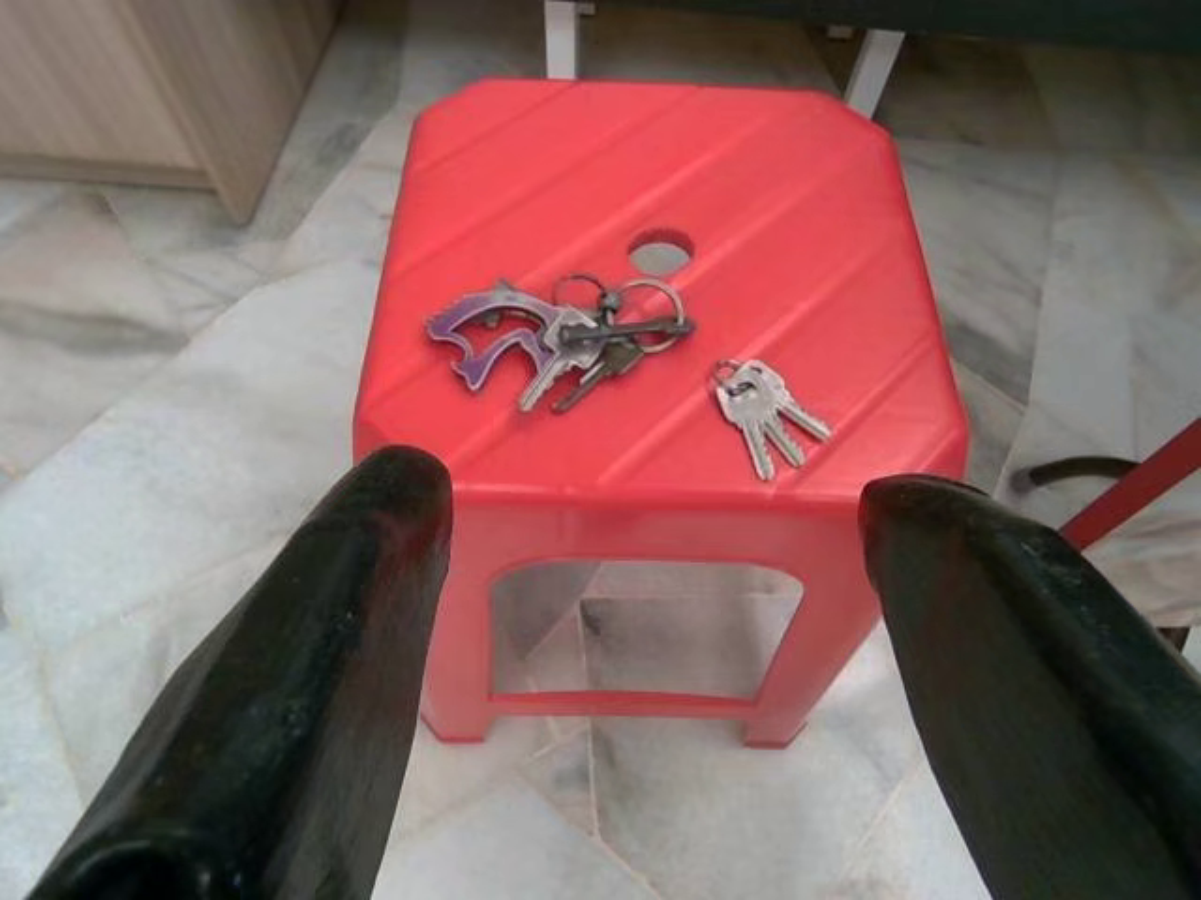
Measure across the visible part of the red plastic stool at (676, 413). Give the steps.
Actual size ≈ 25.1 cm
Endpoints: (357, 408), (963, 419)
Apparent size = √((963 - 357)² + (419 - 408)²) = 606 px
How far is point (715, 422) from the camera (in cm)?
30.9
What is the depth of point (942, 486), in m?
0.09
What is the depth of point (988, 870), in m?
0.07
